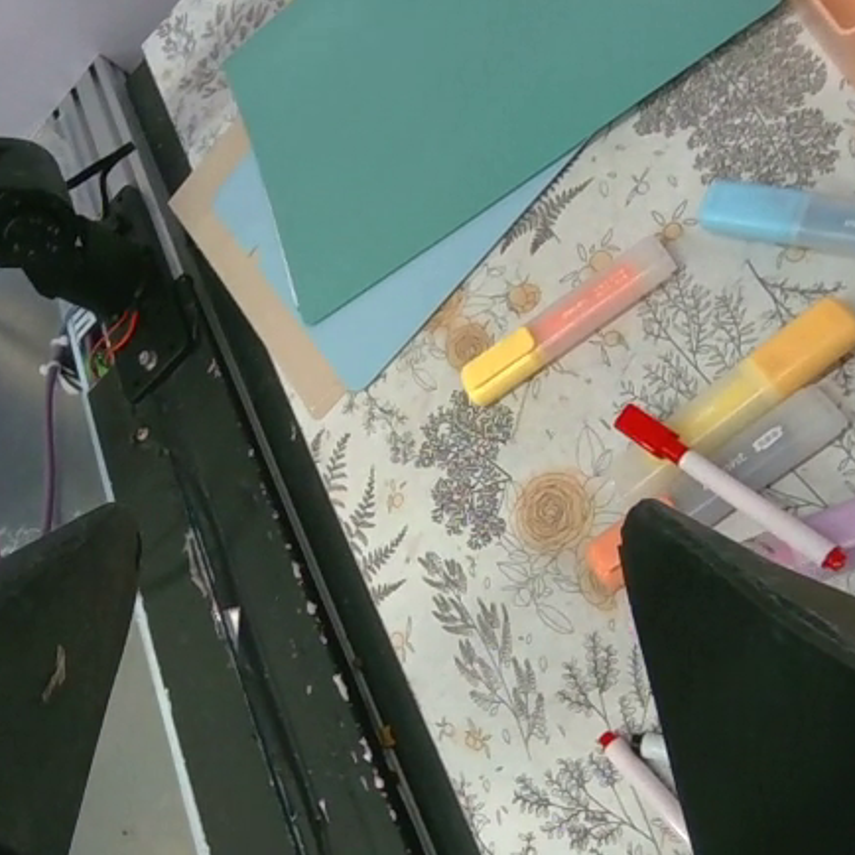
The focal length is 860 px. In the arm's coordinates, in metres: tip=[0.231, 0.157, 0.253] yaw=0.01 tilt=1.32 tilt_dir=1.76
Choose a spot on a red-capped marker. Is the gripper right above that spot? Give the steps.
Red-capped marker: pixel (723, 485)
Going straight down, the gripper lands at: (752, 654)
Gap right in the picture ~ 0.006 m (as if seen from straight overhead; perspective puts the point's pixel left of the landing spot)
Gap up in the picture ~ 0.061 m
Picture right, in the arm's axes = (cos(yaw), sin(yaw)) = (cos(0.01), sin(0.01)) = (1.000, 0.010)
Picture up, in the arm's axes = (-sin(yaw), cos(yaw)) = (-0.010, 1.000)
Move = gap right * picture right + gap up * picture up = 0.006 * (1.000, 0.010) + 0.061 * (-0.010, 1.000) = (0.005, 0.061) m
Goal = tip + move = (0.231, 0.157) + (0.005, 0.061) = (0.236, 0.218) m
Distance to move = sqrt(0.005**2 + 0.061**2) = 0.061 m
Lined up (within 0.02 m)? 0.061 >= 0.02, so no
